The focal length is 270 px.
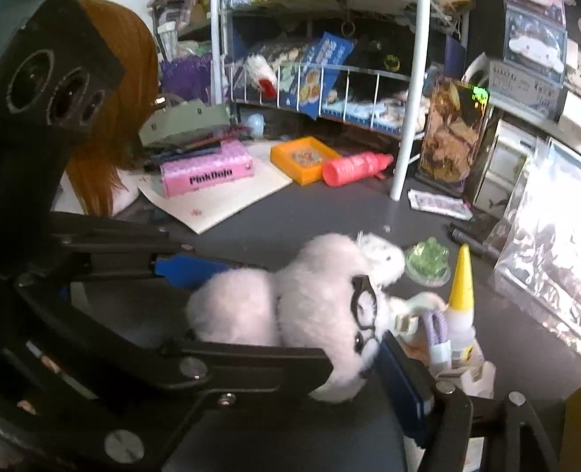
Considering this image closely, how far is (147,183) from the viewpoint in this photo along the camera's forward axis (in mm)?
309

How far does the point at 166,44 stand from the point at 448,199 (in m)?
0.679

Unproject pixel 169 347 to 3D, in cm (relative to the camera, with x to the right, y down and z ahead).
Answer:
(-3.0, 2.7, 5.8)

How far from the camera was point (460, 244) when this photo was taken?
0.237m

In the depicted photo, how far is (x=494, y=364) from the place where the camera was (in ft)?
0.442

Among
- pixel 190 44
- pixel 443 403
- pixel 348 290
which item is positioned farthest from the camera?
pixel 190 44

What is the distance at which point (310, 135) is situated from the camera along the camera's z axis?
44.2 cm

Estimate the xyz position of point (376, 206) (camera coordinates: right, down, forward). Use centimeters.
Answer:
(9.5, -3.4, 28.7)

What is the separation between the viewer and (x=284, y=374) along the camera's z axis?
0.232 feet

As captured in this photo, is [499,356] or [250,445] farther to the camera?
[499,356]

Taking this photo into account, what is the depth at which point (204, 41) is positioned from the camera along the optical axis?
49.5cm

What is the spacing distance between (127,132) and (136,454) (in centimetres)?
31.2

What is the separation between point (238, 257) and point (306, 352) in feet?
0.501

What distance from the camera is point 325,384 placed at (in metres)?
0.084

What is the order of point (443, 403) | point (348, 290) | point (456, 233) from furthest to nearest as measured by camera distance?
point (456, 233) > point (348, 290) > point (443, 403)

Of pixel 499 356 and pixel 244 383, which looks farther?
pixel 499 356

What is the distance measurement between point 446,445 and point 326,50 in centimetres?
37.8

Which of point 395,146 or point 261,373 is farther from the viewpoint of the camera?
point 395,146

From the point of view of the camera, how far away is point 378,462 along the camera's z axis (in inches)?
3.81

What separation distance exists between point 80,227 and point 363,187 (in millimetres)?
295

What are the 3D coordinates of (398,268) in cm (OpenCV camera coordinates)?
(7.8, 2.2, 18.3)

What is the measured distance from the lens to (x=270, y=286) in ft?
0.331

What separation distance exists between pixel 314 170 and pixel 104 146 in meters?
0.242
